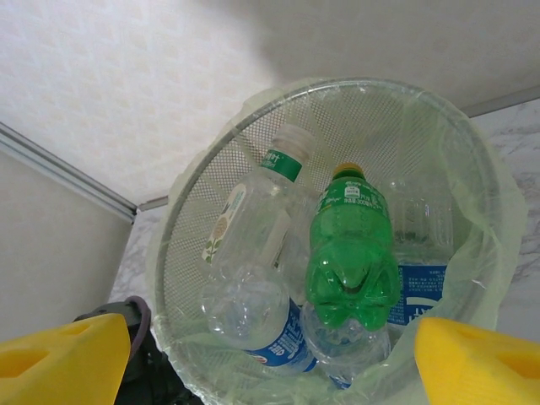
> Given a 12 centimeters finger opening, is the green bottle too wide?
no
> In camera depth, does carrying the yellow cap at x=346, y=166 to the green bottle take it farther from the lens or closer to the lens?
closer
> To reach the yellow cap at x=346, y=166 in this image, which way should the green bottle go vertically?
up
